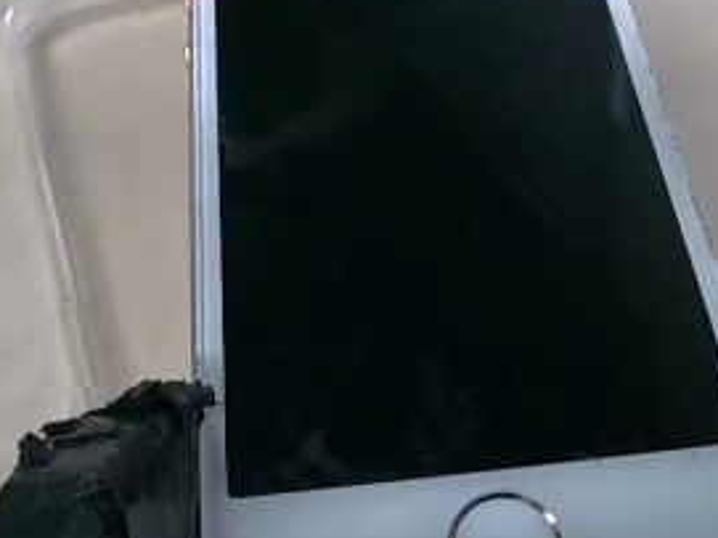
When the spot at column 94, row 155 and the spot at column 533, row 226 are compared by distance to the camera, the closer is the spot at column 533, row 226.
The distance separating the spot at column 533, row 226 and the smartphone at column 449, row 215 is roughly 1 centimeter.
The spot at column 102, row 109 lies at a distance from the spot at column 502, row 141 of about 8 centimeters.
Relative to the camera, the spot at column 80, row 139 sits at a depth of 17 centimeters.
Measured from the camera, the smartphone at column 449, row 215 is 11 centimeters away.
